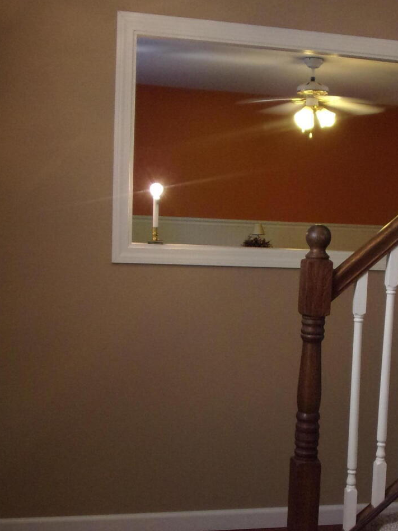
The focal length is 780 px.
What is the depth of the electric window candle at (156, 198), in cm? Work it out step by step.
Opposite edges: (156, 182), (156, 244)
True size ≈ 25.4 cm
Size in pixels = 244 − 182 = 62 px
Depth = focal length × true size ÷ size in pixels = 780 × 25.4 ÷ 62 = 319.5 cm
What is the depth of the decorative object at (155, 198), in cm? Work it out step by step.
Opposite edges: (156, 182), (156, 243)
True size ≈ 25.4 cm
Size in pixels = 243 − 182 = 61 px
Depth = focal length × true size ÷ size in pixels = 780 × 25.4 ÷ 61 = 324.8 cm
